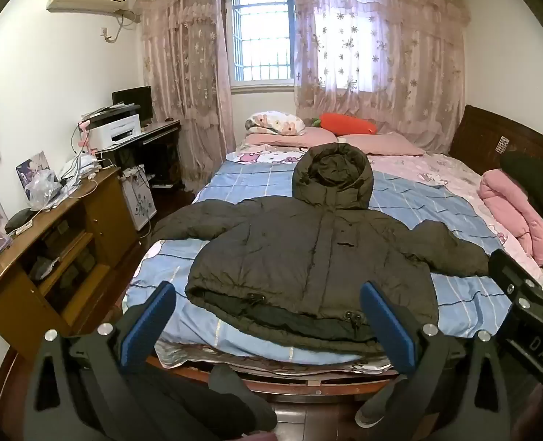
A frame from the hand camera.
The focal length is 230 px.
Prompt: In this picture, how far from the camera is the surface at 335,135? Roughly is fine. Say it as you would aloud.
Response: One thousand six hundred seventy-two millimetres

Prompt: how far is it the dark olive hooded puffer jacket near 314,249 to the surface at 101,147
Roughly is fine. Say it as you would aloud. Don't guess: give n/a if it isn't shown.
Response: One thousand three hundred ninety-five millimetres

